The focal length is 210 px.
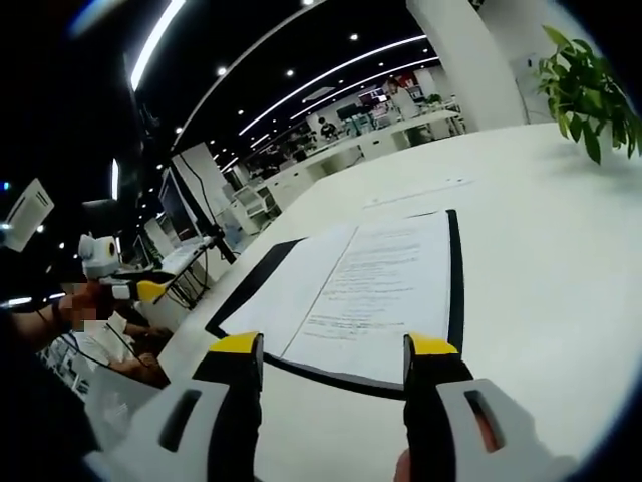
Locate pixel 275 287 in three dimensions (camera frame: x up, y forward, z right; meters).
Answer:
(-0.083, 0.405, -0.106)

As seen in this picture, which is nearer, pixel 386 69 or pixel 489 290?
pixel 489 290

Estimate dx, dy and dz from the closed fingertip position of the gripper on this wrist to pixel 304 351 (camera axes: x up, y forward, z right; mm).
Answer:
(-66, 106, -33)

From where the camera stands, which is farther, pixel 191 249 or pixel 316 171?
pixel 316 171

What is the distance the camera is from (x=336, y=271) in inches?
13.69

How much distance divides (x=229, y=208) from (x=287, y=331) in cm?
377.8

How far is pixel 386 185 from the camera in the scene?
607mm

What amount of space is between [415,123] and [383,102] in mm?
2825

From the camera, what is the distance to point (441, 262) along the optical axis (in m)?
0.247

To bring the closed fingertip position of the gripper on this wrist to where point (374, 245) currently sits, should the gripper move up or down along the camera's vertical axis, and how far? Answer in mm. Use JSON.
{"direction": "up", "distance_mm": 62}

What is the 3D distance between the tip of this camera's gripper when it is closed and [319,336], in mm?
131

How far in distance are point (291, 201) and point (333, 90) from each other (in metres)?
4.299

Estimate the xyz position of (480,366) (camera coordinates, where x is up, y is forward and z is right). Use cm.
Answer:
(-10.6, 12.8, 13.4)

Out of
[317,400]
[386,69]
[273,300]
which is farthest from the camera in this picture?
[386,69]

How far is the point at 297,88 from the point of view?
4047 mm

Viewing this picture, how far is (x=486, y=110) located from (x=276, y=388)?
297.3cm

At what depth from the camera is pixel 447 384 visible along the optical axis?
60 millimetres

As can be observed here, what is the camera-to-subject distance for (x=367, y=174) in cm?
81.8

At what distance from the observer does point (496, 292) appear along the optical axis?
6.93 inches

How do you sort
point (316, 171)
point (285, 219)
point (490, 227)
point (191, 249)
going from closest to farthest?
point (490, 227), point (191, 249), point (285, 219), point (316, 171)

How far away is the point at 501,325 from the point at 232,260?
824 mm

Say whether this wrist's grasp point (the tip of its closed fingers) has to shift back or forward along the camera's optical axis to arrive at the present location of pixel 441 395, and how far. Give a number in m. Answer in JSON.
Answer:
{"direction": "back", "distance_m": 0.071}

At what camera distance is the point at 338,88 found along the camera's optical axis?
4.834 metres

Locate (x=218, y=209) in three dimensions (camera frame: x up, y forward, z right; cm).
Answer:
(74.8, 388.7, -227.1)

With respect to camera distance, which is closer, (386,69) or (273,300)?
(273,300)

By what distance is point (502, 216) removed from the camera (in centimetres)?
25.7

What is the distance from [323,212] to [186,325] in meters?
0.541
